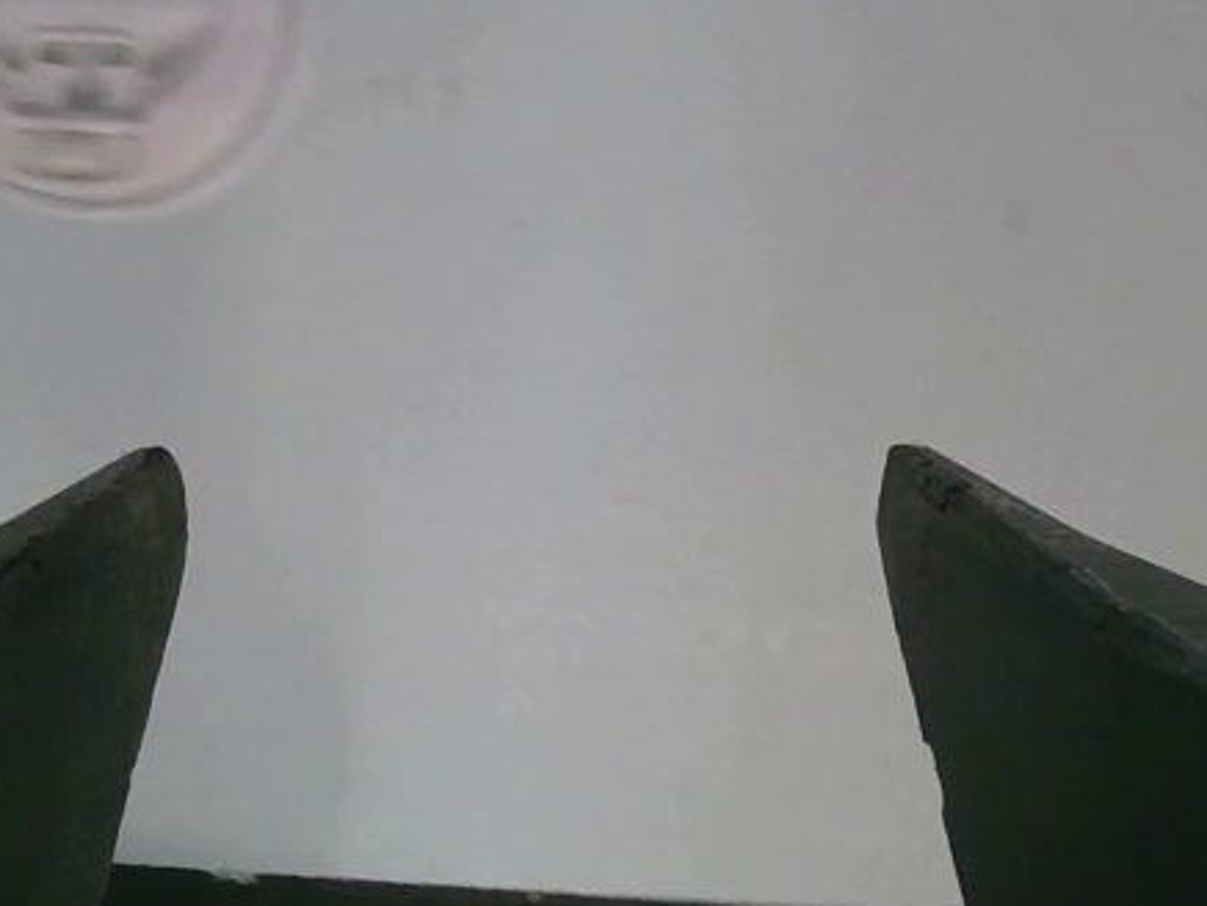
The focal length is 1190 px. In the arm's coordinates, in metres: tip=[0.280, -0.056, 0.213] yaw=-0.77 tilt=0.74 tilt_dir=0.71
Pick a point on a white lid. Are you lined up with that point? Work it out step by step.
White lid: at (87, 1)
Where the gripper would land if lowered straight down: (478, 292)
Offset right in the image ≈ -0.080 m
Offset up in the image ≈ 0.071 m
Image right, in the arm's axes = (cos(yaw), sin(yaw)) = (cos(-0.77), sin(-0.77)) = (0.718, -0.696)
Image up, in the arm's axes = (-sin(yaw), cos(yaw)) = (0.696, 0.718)
Move = offset right × image right + offset up × image up = -0.080 × (0.718, -0.696) + 0.071 × (0.696, 0.718) = (-0.008, 0.107) m
Target = tip + move = (0.280, -0.056) + (-0.008, 0.107) = (0.272, 0.051) m
Length of the move = √((-0.008)² + 0.107²) = 0.107 m
Lined up (within 0.02 m)? 0.107 ≥ 0.02, so no
